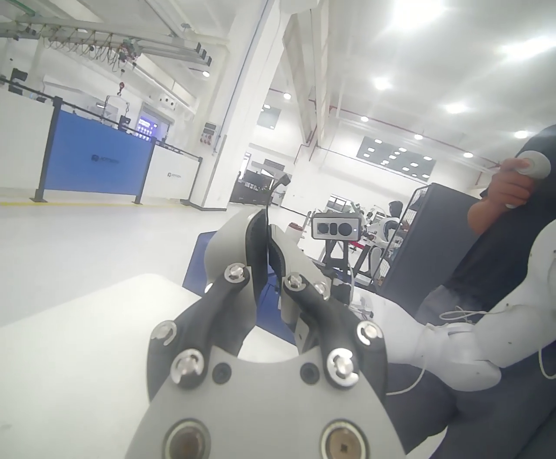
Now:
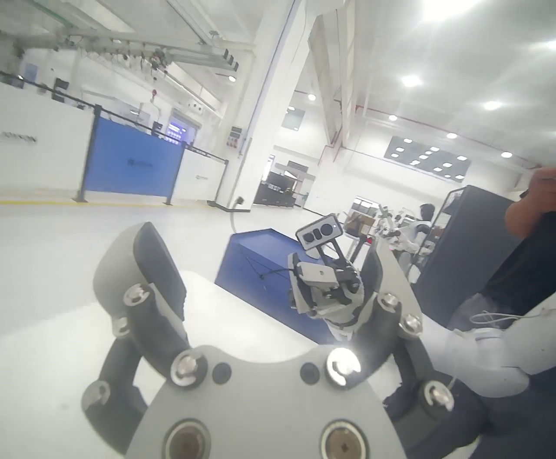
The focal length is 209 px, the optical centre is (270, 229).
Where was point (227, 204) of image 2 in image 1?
[202, 203]
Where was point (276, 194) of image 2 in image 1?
[253, 192]
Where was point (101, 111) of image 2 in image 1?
[63, 104]
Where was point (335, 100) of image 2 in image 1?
[309, 99]
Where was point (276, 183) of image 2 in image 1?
[253, 181]
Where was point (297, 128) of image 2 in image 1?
[273, 126]
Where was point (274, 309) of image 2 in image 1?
hidden
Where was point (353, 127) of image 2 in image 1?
[327, 127]
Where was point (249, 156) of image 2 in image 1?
[224, 153]
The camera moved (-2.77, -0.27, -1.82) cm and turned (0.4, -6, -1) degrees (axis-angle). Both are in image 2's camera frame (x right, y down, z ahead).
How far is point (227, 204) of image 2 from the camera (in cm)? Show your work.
Same point in image 1: (202, 203)
Lens distortion: small
Without the rotation = (202, 203) rotated by (-0.4, 6, 1) degrees = (226, 204)
Parallax in x = 226 - 227 = -1 px, too small to triangulate
Estimated depth ≈ 466.2 cm
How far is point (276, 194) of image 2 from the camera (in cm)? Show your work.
Same point in image 1: (253, 192)
Lens distortion: small
Without the rotation = (253, 192) rotated by (-0.4, 6, 1) degrees = (276, 194)
Parallax in x = 276 - 276 = 0 px, too small to triangulate
Estimated depth ≈ 677.4 cm
